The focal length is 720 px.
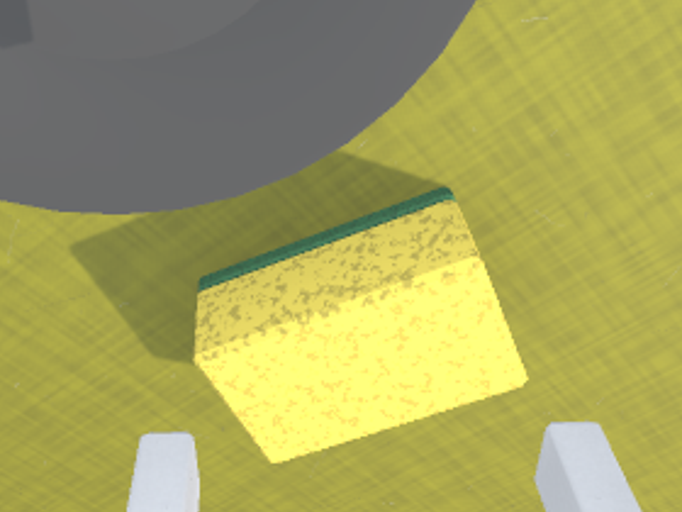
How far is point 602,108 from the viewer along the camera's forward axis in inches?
8.58

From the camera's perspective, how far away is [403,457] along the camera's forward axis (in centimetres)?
31.9

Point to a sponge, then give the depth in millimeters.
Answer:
(356,330), 214 millimeters

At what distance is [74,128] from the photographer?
0.19 metres

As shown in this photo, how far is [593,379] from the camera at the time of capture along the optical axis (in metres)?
0.30

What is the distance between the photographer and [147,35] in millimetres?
180
